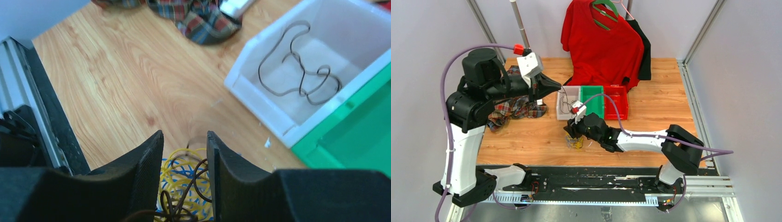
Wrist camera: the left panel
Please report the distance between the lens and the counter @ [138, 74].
The depth is 34.9 centimeters.
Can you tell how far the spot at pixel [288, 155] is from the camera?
Around 25.7 centimeters.
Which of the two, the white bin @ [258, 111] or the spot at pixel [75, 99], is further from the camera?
Probably the spot at pixel [75, 99].
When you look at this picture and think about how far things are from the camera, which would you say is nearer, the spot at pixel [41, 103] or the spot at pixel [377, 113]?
The spot at pixel [377, 113] is nearer.
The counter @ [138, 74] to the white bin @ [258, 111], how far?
About 21.3 centimeters, straight-line.
